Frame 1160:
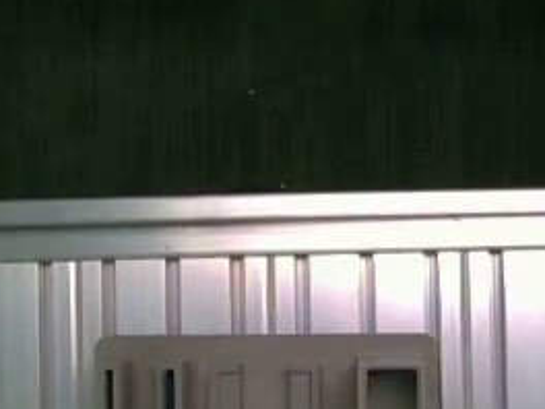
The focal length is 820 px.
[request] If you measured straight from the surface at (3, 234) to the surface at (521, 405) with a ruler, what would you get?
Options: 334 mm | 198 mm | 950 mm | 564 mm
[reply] 334 mm
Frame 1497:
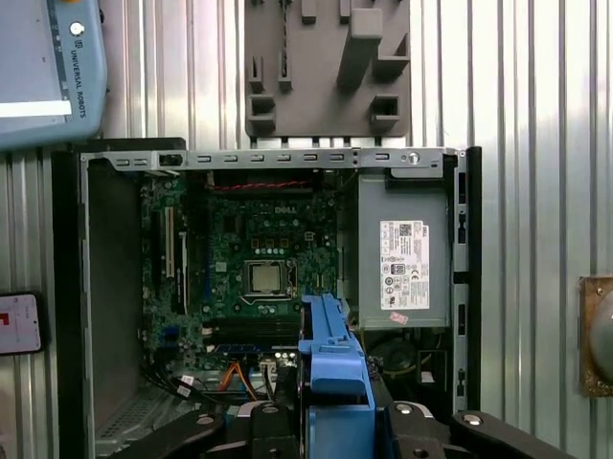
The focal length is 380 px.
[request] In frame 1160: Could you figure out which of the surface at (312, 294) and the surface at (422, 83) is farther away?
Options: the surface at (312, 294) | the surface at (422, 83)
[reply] the surface at (422, 83)
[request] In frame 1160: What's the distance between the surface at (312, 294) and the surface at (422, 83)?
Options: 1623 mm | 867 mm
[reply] 867 mm
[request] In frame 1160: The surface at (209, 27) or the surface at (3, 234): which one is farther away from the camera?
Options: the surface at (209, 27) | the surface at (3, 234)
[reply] the surface at (209, 27)
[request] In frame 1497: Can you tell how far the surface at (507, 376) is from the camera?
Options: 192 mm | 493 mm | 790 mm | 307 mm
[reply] 493 mm
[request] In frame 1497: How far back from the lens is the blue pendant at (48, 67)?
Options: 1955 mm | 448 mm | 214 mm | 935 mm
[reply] 448 mm
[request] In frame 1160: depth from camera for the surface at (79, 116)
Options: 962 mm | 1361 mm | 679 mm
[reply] 1361 mm
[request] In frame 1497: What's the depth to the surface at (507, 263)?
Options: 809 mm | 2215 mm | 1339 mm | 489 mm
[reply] 489 mm
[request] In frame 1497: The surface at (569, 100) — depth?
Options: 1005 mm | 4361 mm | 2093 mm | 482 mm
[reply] 482 mm
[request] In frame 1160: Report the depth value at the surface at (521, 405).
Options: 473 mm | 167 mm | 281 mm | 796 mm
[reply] 473 mm
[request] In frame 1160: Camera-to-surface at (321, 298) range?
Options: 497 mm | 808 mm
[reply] 497 mm
